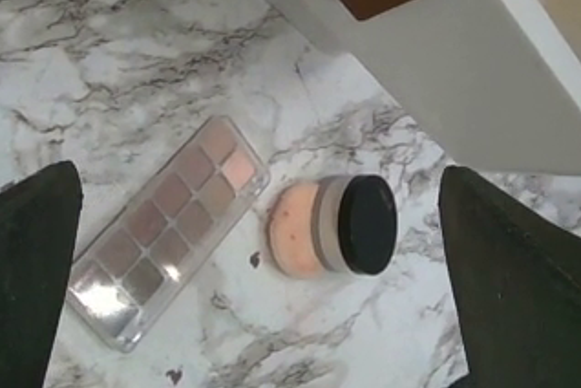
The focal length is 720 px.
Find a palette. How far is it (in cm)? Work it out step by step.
Position in the image: (136, 264)
Edge pixels: (89, 322), (244, 137)
Apparent size = sqrt((244 - 89)^2 + (322 - 137)^2) = 241 px
True size: about 12.9 cm
Distance = focal length * true size / apparent size = 720 * 12.9 / 241 = 38.5 cm
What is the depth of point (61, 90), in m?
0.358
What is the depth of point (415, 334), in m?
0.516
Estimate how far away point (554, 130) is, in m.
0.261
